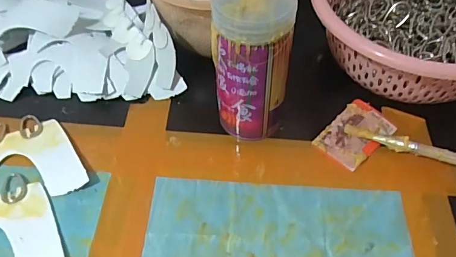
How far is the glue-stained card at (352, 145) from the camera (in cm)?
39.3
